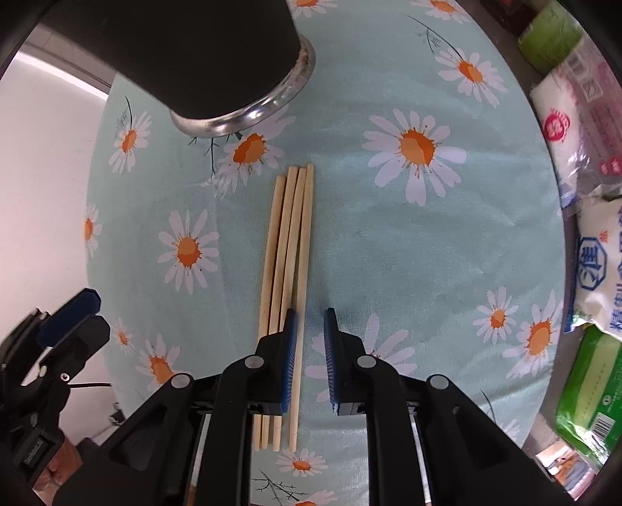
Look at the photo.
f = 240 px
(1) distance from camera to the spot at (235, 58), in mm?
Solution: 84 millimeters
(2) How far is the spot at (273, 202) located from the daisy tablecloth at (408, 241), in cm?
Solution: 7.8 centimeters
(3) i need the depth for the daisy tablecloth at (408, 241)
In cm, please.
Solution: 12.1 centimeters
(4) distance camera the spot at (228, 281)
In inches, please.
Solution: 5.4 inches
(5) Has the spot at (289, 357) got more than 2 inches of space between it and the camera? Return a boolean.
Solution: True
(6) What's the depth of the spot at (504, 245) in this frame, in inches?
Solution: 4.3 inches
